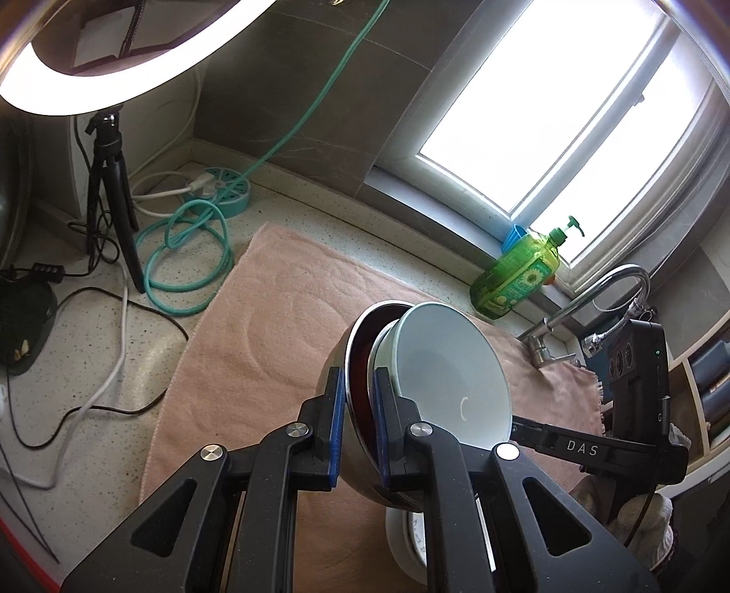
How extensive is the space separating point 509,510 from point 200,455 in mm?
84

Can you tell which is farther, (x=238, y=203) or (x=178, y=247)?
(x=238, y=203)

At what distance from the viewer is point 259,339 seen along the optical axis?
0.28 metres

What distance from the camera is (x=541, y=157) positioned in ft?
1.62

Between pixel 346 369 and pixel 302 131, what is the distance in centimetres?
44.0

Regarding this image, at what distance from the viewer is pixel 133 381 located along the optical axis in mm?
212

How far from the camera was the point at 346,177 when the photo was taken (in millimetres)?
470

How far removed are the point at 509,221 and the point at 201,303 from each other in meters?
0.68

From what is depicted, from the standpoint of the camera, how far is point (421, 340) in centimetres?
16.7

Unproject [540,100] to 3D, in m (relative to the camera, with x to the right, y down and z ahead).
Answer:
(0.392, -0.442, 0.392)

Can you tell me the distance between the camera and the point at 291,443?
0.07 meters

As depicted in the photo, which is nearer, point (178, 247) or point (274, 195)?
point (178, 247)

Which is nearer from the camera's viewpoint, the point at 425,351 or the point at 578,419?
the point at 425,351

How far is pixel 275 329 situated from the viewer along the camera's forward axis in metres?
0.29

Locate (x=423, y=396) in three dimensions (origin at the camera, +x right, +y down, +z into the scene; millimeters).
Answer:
(38, 56, 159)

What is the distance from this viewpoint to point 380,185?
1.639ft

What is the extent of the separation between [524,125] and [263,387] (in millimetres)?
689

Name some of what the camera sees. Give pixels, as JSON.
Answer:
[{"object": "bright window", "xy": [570, 123]}, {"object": "speckled pale countertop", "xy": [91, 374]}]
